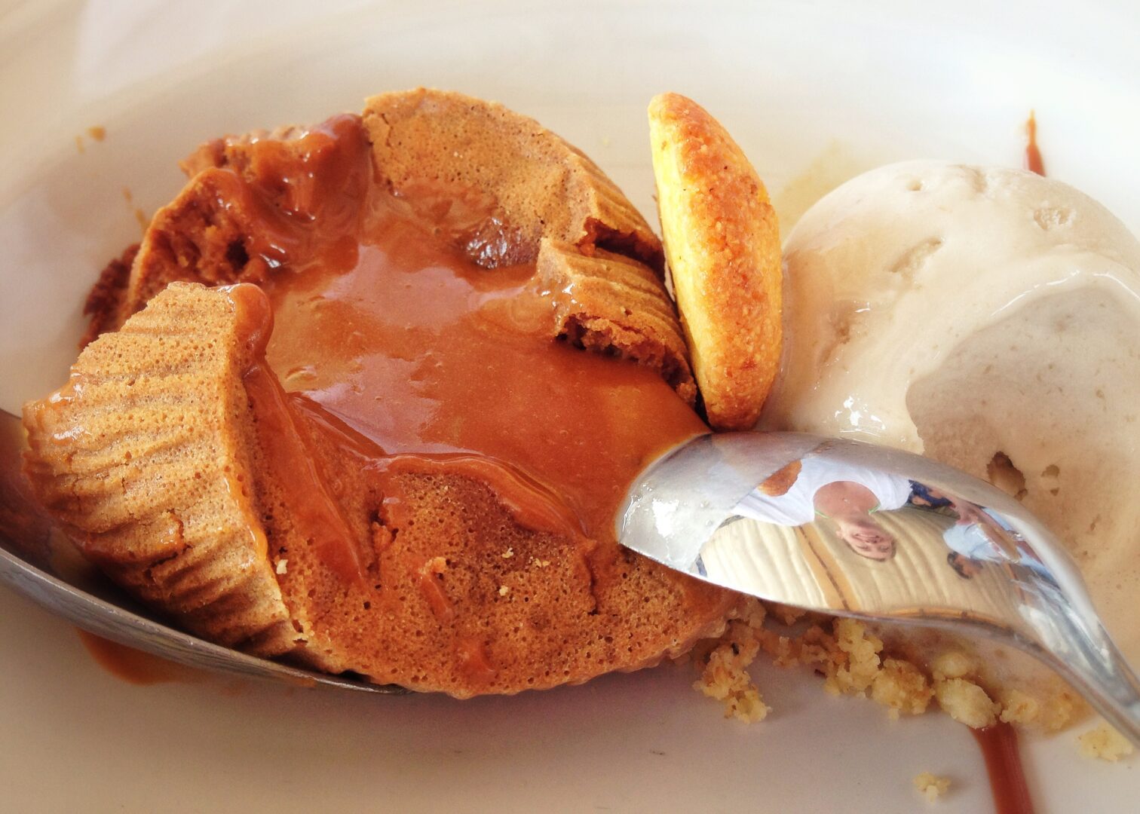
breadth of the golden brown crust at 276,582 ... 0.074 m
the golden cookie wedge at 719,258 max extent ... 0.038 m
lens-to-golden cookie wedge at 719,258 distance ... 0.148 m
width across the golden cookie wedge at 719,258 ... 0.012 m
